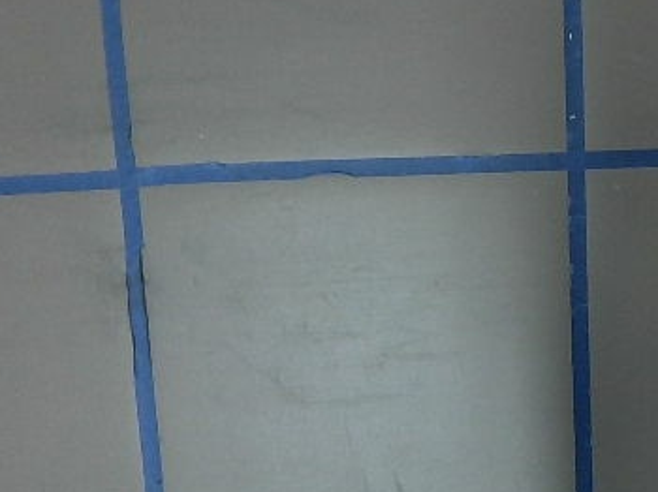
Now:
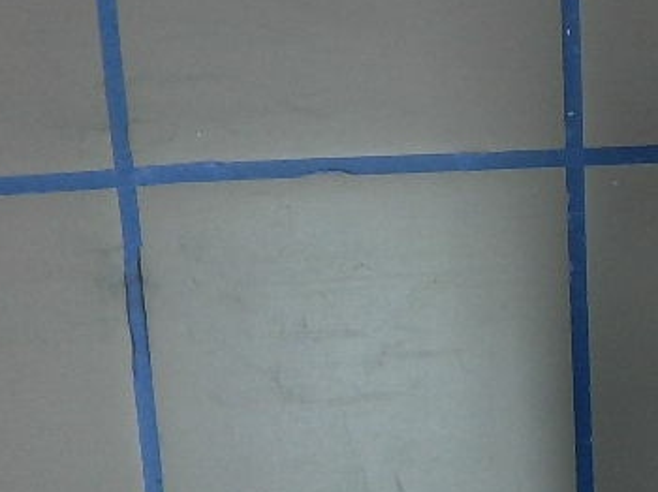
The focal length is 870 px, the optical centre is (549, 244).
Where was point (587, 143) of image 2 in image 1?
[589, 147]
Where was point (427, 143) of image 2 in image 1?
[429, 146]
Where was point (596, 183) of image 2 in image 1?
[598, 186]
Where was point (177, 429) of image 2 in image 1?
[178, 429]
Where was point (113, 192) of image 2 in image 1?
[116, 192]
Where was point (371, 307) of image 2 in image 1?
[372, 308]
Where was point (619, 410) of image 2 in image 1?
[619, 413]
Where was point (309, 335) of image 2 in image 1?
[310, 336]
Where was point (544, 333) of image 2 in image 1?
[544, 335]
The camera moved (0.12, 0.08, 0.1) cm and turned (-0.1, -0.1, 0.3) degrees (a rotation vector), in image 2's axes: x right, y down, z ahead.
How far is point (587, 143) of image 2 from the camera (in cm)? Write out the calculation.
Match in image 1: (589, 147)
Lens distortion: small
Corrected for the turn = (589, 147) rotated by (0.1, 0.1, -0.3) degrees = (590, 145)
Parallax in x = 590 - 587 = 3 px, too small to triangulate
Estimated depth ≈ 47.6 cm
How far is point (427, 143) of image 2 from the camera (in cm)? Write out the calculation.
Match in image 1: (429, 146)
Lens distortion: small
Corrected for the turn = (429, 146) rotated by (0.1, 0.1, -0.3) degrees = (430, 145)
Parallax in x = 430 - 427 = 3 px, too small to triangulate
Estimated depth ≈ 47.2 cm
